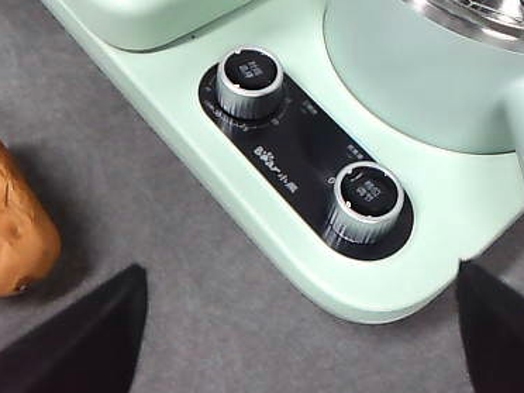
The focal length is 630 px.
- Tell me the up/down offset of the uncovered mint-green cylindrical steamer pot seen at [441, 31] relative to the end effector's line of sight in the wrist image.
- 13 mm up
- In the direction the fingers point, how far is the uncovered mint-green cylindrical steamer pot ahead of the jaws?
A: 167 mm
B: 236 mm
- A
- How much do the fingers need to go left or right to get in line with the uncovered mint-green cylindrical steamer pot?
A: 60 mm left
B: 60 mm right
- B
